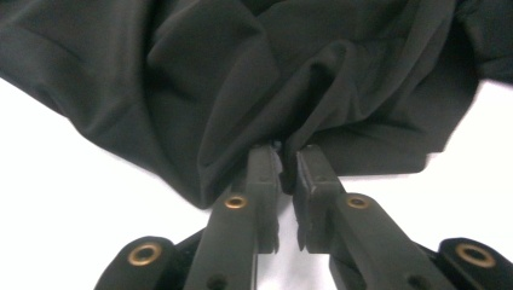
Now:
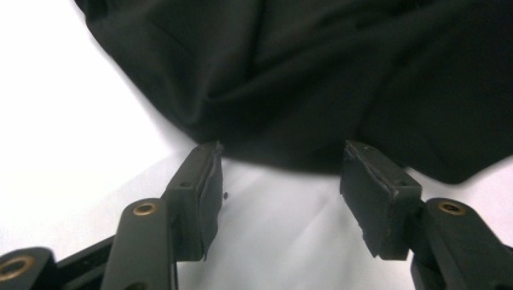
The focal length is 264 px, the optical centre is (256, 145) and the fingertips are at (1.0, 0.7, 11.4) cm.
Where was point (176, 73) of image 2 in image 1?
[65, 84]
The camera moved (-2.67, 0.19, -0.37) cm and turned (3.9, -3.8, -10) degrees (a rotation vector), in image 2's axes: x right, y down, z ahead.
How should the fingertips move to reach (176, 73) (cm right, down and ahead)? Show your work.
Match in image 1: (65, 84)
Lens distortion: small
Without the rotation = (65, 84) rotated by (-3.9, 3.8, 10) degrees = (104, 76)
Disparity in x = 104 − 176 = -72 px
Pixels from centre = 104 − 256 = -152 px
Depth = (focal length × move right − pixels from centre × move ahead) ÷ disparity = (264 × (-2.67) − (-152) × (-0.37)) ÷ (-72) = (-704.88 − 56.24) ÷ (-72) = -761.12 ÷ (-72) = 10.6 cm
Right of the camera = (x − centre x) × depth ÷ focal length = (176 − 256) × 10.6 ÷ 264 = -3.2 cm
Down from the camera = (y − centre y) × depth ÷ focal length = (73 − 145) × 10.6 ÷ 264 = -2.9 cm
Offset = (right, down, depth) − fingertips = (-3.2, -2.9, 10.6) − (1.0, 0.7, 11.4) = (-4.2, -3.6, -0.8) cm
If I closed now, would that point be between the fingertips? no
